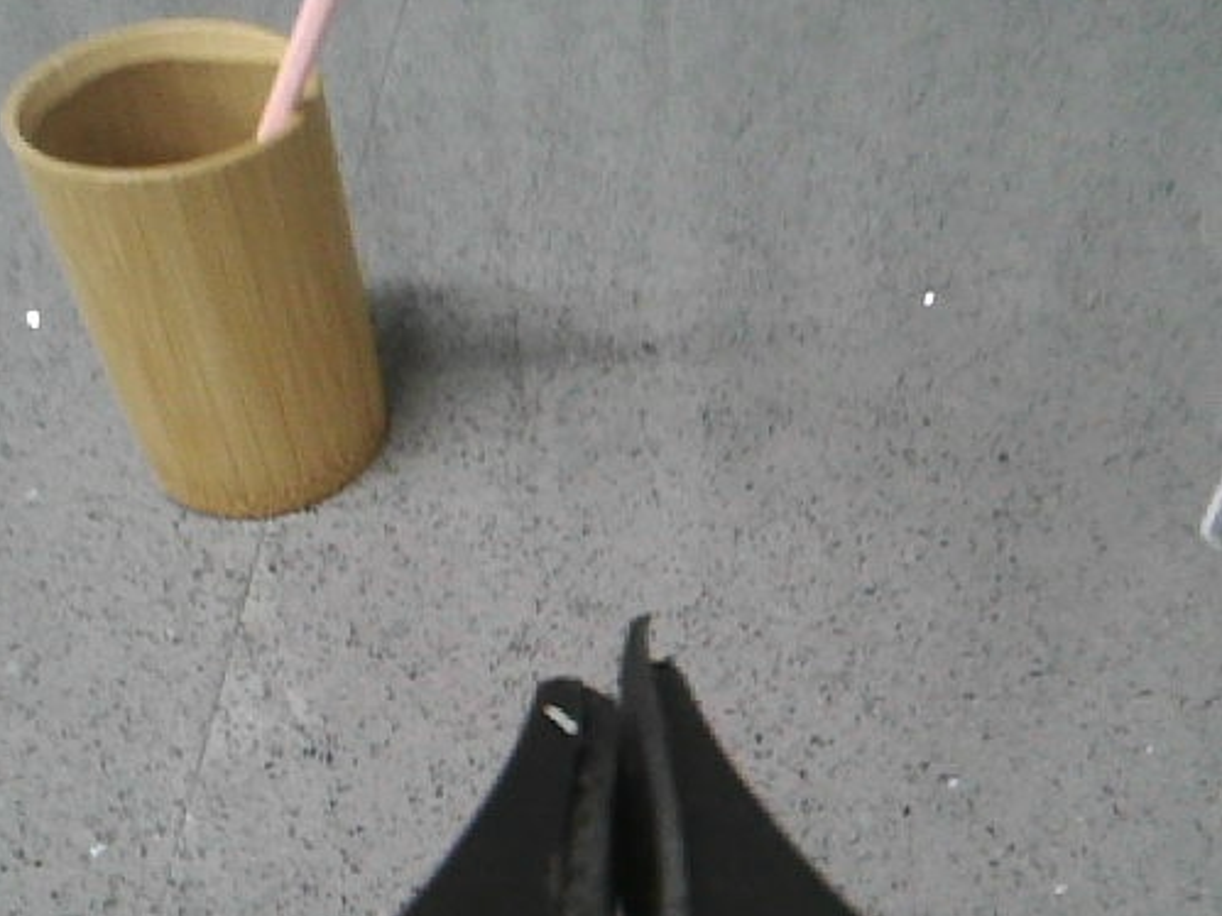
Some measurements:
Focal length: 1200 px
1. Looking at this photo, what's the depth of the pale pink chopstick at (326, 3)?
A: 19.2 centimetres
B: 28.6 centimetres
B: 28.6 centimetres
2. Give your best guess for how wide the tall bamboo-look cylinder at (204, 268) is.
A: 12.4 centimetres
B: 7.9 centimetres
B: 7.9 centimetres
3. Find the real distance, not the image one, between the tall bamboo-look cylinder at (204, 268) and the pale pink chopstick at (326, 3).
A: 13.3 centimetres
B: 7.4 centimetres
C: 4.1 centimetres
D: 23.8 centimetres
B: 7.4 centimetres
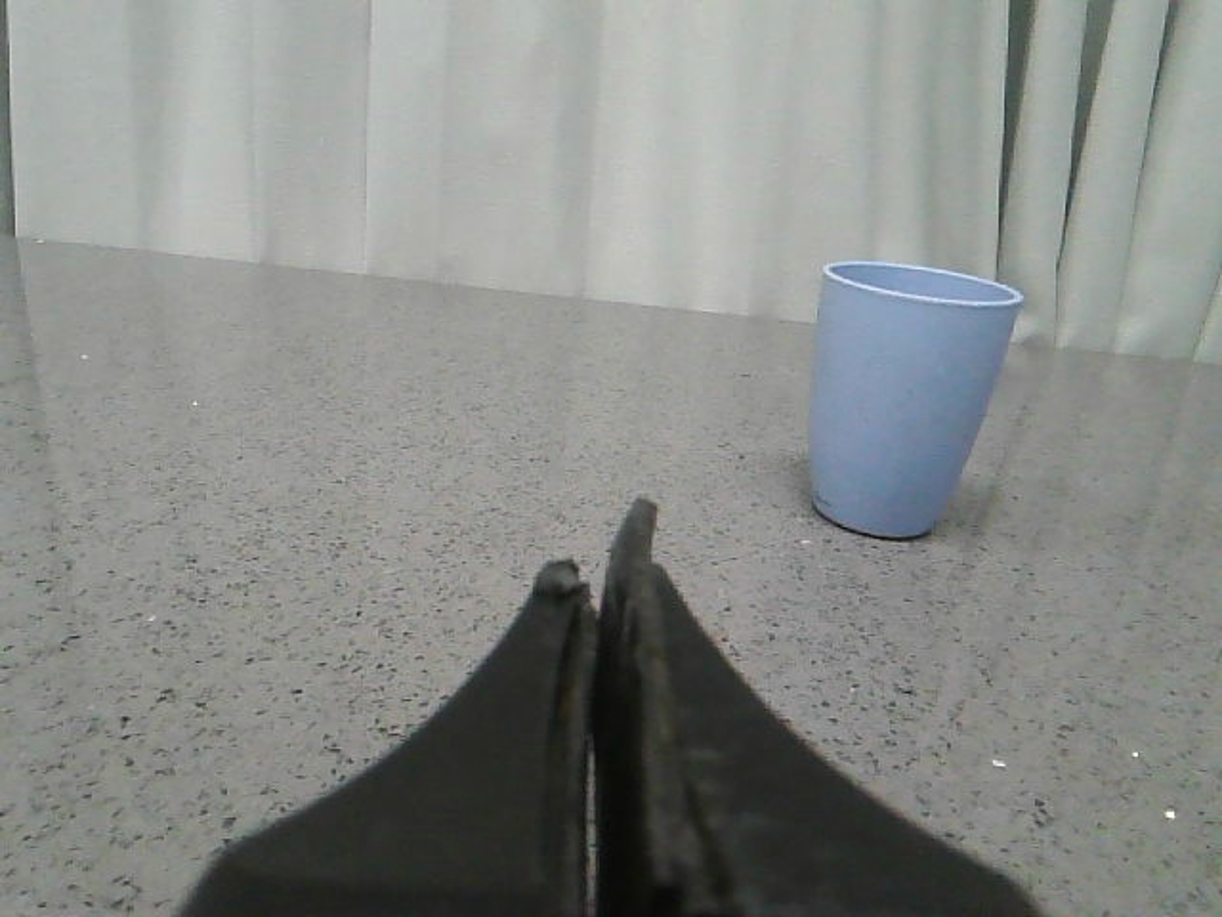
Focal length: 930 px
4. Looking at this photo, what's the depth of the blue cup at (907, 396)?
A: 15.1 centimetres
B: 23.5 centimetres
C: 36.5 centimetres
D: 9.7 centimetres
C: 36.5 centimetres
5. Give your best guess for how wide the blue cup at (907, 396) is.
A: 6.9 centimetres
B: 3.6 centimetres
A: 6.9 centimetres
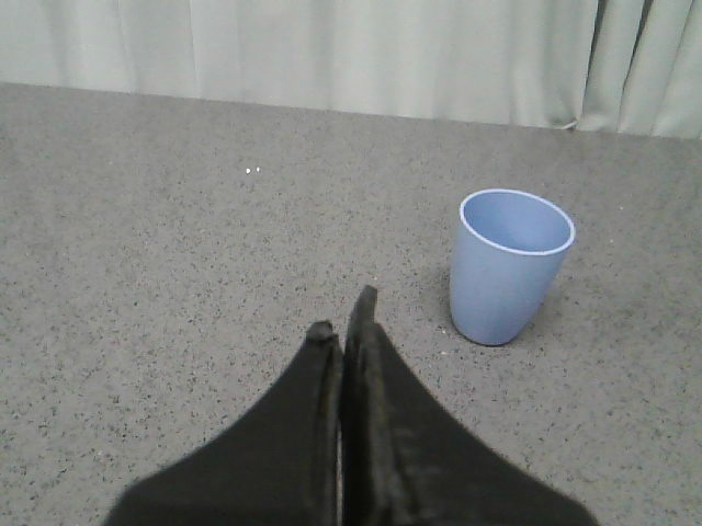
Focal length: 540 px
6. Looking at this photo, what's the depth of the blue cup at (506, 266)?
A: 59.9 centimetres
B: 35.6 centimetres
B: 35.6 centimetres
